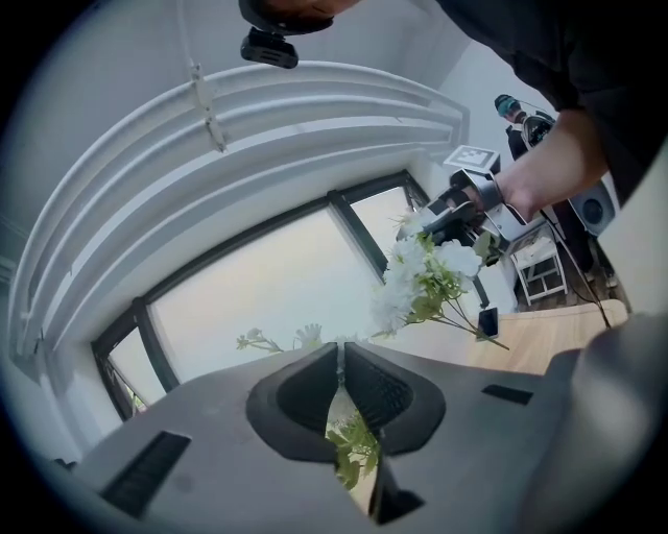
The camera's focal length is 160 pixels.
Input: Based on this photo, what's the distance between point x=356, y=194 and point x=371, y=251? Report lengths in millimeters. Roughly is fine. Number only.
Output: 465
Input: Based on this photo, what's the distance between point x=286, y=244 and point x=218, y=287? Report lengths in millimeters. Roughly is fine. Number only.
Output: 532
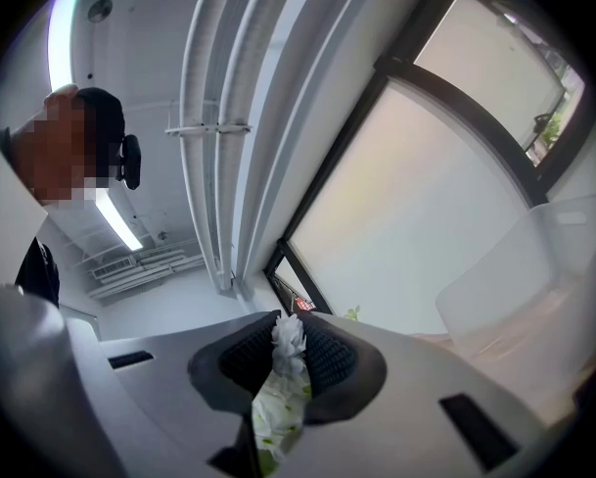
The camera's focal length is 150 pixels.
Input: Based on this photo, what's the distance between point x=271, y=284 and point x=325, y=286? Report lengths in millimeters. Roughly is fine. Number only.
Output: 1103
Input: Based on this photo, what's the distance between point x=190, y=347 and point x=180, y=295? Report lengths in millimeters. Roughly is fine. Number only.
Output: 3316
